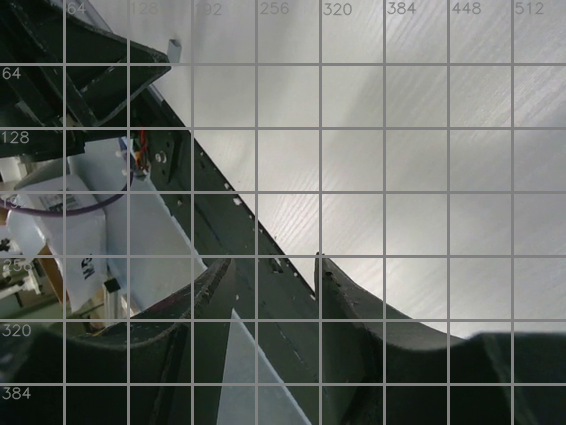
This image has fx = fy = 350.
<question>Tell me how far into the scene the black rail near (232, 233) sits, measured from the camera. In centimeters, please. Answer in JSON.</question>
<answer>{"result_cm": 33}</answer>
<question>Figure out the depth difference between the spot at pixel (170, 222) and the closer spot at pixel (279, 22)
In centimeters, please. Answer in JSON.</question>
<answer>{"result_cm": 22}</answer>
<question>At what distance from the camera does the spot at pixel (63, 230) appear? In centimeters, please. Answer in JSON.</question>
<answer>{"result_cm": 59}</answer>
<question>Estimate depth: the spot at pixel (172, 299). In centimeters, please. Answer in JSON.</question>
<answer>{"result_cm": 9}</answer>
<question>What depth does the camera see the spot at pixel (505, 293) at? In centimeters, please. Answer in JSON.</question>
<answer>{"result_cm": 16}</answer>
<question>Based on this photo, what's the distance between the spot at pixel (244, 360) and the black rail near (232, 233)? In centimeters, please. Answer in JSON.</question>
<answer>{"result_cm": 16}</answer>
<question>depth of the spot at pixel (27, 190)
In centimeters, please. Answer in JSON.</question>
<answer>{"result_cm": 62}</answer>
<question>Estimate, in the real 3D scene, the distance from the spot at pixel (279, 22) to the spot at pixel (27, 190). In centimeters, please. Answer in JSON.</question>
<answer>{"result_cm": 61}</answer>
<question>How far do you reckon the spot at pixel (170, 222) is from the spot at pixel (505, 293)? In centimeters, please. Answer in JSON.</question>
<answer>{"result_cm": 37}</answer>
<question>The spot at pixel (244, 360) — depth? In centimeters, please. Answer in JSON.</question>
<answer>{"result_cm": 39}</answer>
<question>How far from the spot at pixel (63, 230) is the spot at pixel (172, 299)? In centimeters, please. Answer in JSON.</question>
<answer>{"result_cm": 61}</answer>
